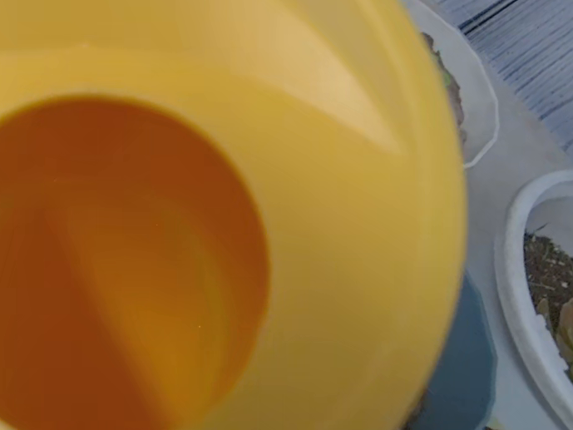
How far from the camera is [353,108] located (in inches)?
2.70

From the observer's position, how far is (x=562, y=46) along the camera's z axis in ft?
2.195

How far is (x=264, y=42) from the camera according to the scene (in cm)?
6.7

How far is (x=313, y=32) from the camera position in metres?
0.068

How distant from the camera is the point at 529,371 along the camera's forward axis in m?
0.326

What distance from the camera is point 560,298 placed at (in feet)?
1.366

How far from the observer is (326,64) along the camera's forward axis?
2.69 inches

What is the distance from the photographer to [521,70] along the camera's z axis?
692 millimetres

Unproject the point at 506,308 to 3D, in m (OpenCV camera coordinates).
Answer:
(0.098, 0.043, 0.331)

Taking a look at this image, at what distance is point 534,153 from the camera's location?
65.0 centimetres

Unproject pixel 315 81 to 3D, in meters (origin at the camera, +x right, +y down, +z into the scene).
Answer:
(0.002, -0.014, 0.068)

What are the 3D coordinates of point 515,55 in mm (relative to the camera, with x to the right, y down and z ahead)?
(214, -154, 691)
